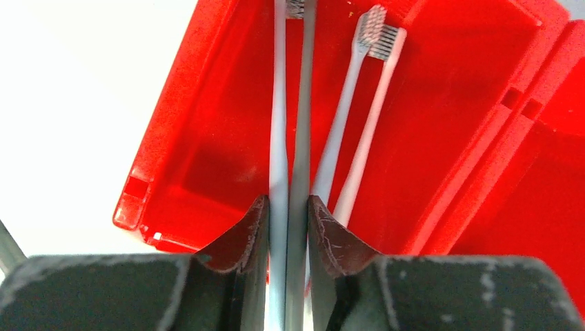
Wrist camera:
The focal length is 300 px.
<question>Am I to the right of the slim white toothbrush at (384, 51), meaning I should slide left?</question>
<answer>Nope</answer>
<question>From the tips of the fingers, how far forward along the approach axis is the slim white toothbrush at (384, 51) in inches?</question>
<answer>About 2.9 inches</answer>
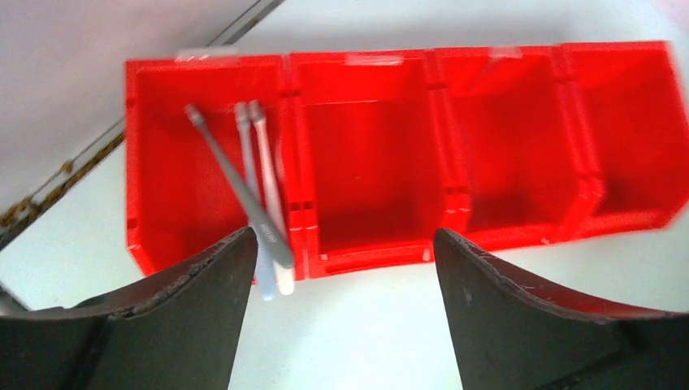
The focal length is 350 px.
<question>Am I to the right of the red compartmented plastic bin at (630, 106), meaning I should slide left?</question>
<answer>Nope</answer>
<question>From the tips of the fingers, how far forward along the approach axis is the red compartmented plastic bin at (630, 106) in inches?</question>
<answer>About 8.7 inches</answer>
